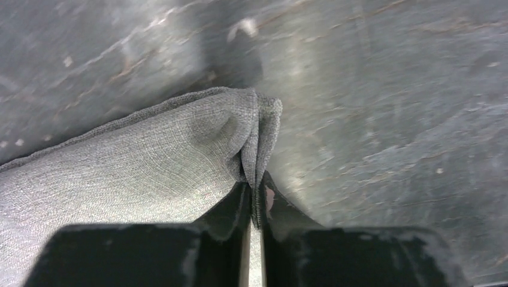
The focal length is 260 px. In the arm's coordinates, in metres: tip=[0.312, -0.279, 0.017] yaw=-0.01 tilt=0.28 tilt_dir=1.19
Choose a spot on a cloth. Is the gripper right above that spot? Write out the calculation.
Cloth: at (148, 170)
Where the gripper would land: (253, 169)
Error right in the picture ≈ -0.056 m
Error up in the picture ≈ 0.011 m
Picture right, in the arm's axes = (cos(yaw), sin(yaw)) = (cos(-0.01), sin(-0.01)) = (1.000, -0.010)
Picture up, in the arm's axes = (-sin(yaw), cos(yaw)) = (0.010, 1.000)
Move = error right × picture right + error up × picture up = -0.056 × (1.000, -0.010) + 0.011 × (0.010, 1.000) = (-0.056, 0.012) m
Target = tip + move = (0.312, -0.279) + (-0.056, 0.012) = (0.256, -0.267) m
Length of the move = √((-0.056)² + 0.012²) = 0.057 m
Lined up (within 0.02 m)? 0.057 ≥ 0.02, so no
